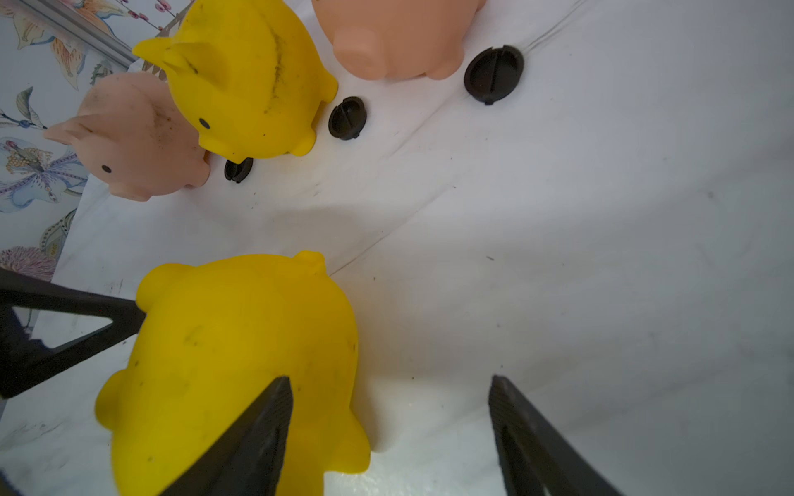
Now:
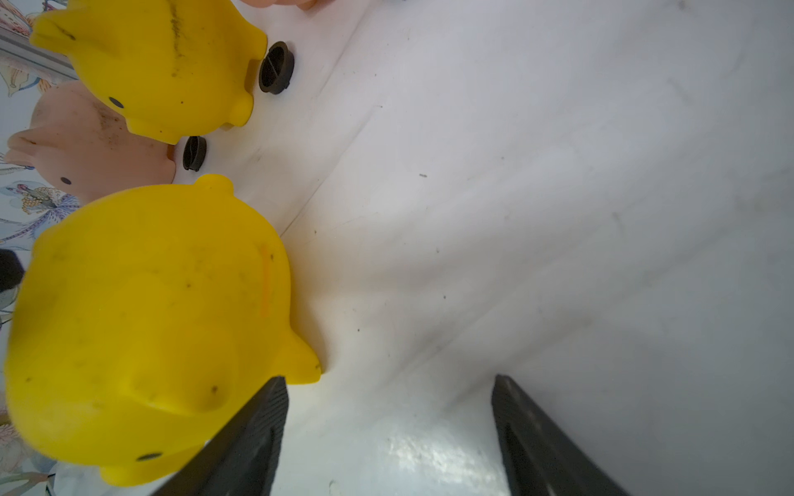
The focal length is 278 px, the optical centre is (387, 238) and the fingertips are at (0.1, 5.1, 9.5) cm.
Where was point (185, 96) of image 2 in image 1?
[268, 130]
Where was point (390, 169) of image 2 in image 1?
[457, 243]
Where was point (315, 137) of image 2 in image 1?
[382, 192]
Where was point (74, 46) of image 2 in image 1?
[190, 75]
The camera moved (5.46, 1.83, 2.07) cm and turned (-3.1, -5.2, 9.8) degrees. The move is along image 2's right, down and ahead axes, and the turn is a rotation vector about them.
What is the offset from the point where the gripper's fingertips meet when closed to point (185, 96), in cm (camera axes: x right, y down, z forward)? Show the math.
Match in image 1: (268, 130)
Lens distortion: small
Corrected for the turn = (268, 130) rotated by (3.1, 5.2, -9.8) degrees = (277, 136)
Disparity in x = 277 − 185 = 92 px
Pixels from centre = 277 − 387 = -110 px
Depth = (focal length × move right − pixels from centre × move ahead) ÷ disparity = (278 × 5.46 − (-110) × 2.07) ÷ 92 = (1517.88 − (-227.7)) ÷ 92 = 1745.58 ÷ 92 = 19.0 cm
Right of the camera ≈ -13.9 cm
Down from the camera ≈ -9.0 cm
From the fingertips = (right, down, depth) − fingertips = (-13.9, -9.0, 19.0) − (0.1, 5.1, 9.5) = (-14.0, -14.1, 9.5) cm
Would closing now pinch that exact spot? no
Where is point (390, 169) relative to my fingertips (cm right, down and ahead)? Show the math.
Match in image 1: (457, 243)
Lens distortion: small
Corrected for the turn = (457, 243) rotated by (3.1, 5.2, -9.8) degrees = (483, 213)
Disparity in x = 483 − 390 = 93 px
Pixels from centre = 483 − 387 = 96 px
Depth = (focal length × move right − pixels from centre × move ahead) ÷ disparity = (278 × 5.46 − 96 × 2.07) ÷ 93 = (1517.88 − 198.72) ÷ 93 = 1319.16 ÷ 93 = 14.2 cm
Right of the camera ≈ 0.1 cm
Down from the camera ≈ -3.3 cm
From the fingertips = (right, down, depth) − fingertips = (0.1, -3.3, 14.2) − (0.1, 5.1, 9.5) = (0.0, -8.4, 4.7) cm
Would closing now pinch that exact spot? no
